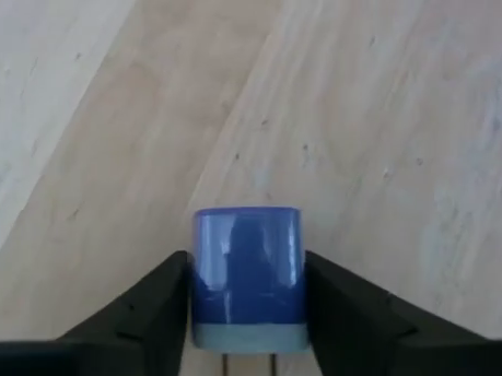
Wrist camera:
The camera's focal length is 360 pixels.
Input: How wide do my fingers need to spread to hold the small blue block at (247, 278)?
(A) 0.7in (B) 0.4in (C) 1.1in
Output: C
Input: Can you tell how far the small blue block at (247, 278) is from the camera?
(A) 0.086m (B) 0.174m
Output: A
